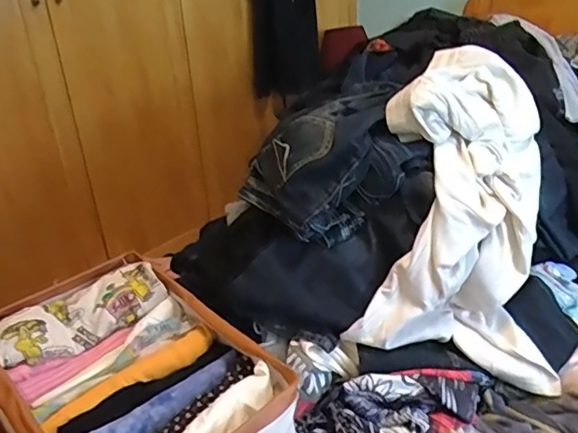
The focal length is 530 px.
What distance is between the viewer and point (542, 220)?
0.93m

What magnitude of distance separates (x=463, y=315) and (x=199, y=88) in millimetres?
1288

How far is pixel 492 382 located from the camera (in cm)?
82.5

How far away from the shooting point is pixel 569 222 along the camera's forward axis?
38.53 inches

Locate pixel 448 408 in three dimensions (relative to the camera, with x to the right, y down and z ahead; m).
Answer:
(0.235, 0.283, 0.767)

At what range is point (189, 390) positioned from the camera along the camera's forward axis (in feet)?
2.57

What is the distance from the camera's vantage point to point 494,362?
82.8 centimetres

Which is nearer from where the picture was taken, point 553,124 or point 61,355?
point 61,355

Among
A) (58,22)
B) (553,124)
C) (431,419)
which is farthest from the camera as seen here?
(58,22)

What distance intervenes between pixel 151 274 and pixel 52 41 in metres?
0.69

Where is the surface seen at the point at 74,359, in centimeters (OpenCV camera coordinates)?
(-33.7, 22.7, 85.9)

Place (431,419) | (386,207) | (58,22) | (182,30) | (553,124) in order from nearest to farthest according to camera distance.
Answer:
(431,419) → (386,207) → (553,124) → (58,22) → (182,30)

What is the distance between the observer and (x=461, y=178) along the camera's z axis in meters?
0.81

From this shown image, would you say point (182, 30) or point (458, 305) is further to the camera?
point (182, 30)

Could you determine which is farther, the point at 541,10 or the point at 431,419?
the point at 541,10

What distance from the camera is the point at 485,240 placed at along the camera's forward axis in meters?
0.80

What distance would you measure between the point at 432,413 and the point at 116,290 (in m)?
0.55

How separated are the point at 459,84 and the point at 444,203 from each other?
0.22m

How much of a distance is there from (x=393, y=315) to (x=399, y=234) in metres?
0.13

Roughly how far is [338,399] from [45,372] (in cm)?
45.0

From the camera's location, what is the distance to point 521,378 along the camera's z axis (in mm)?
817

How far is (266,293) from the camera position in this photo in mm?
841

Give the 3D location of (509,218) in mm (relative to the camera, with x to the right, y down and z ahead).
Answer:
(345, 3, 807)
